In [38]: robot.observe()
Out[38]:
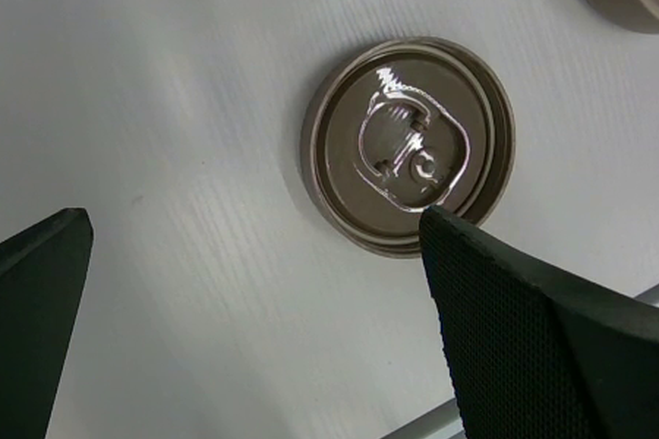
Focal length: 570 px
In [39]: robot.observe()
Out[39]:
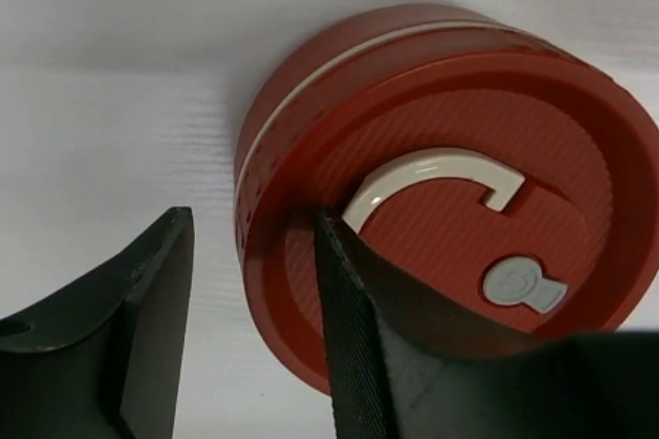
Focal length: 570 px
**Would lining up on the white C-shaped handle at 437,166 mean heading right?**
Yep

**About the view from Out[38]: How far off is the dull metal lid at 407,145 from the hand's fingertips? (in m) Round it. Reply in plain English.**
The gap between the jaw tips and the dull metal lid at 407,145 is about 0.18 m.

